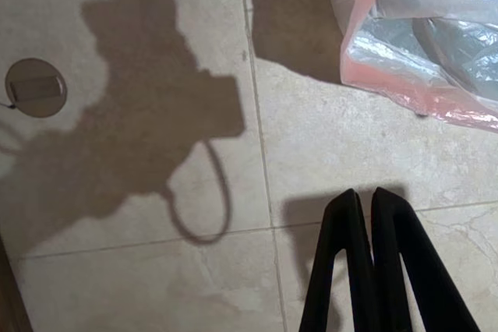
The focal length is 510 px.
Q: Camera distance of the round floor drain?
A: about 520 mm
Q: How wide is the round floor drain, for grasping purposes?
A: about 62 mm
